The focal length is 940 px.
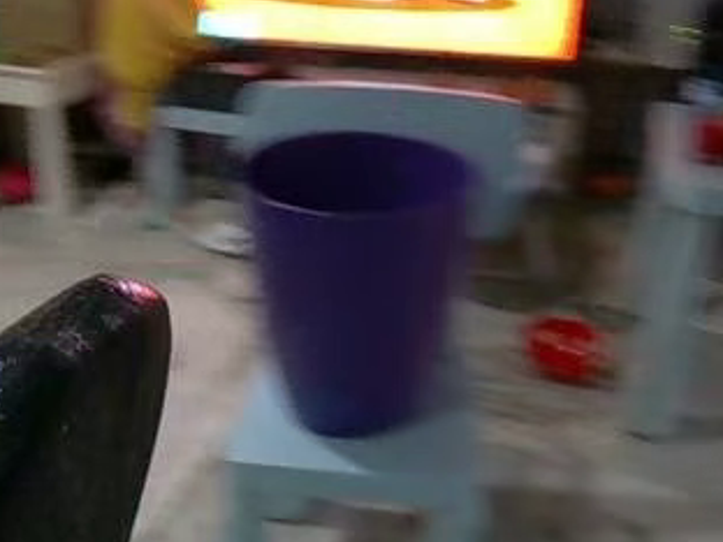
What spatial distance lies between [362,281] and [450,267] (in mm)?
99

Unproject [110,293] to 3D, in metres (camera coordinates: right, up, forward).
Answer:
(-0.024, -0.002, 0.093)

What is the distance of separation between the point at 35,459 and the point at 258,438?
1.014 m

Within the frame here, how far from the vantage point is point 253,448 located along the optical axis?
1.047 m

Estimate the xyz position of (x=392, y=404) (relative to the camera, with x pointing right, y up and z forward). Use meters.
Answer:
(0.034, -0.146, 1.039)

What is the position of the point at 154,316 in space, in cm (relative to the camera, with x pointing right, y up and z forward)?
(-2.2, -0.5, 9.9)

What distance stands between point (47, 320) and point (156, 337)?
1.7 centimetres

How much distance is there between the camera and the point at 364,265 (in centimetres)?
92.5

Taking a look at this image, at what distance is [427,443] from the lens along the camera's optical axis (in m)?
1.063

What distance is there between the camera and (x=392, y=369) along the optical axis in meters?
1.005

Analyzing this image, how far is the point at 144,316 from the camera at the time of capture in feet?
0.313

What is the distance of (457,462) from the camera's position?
103.8 centimetres

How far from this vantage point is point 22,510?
0.222 feet

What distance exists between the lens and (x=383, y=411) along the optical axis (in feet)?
3.416

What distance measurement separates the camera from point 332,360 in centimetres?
99.3
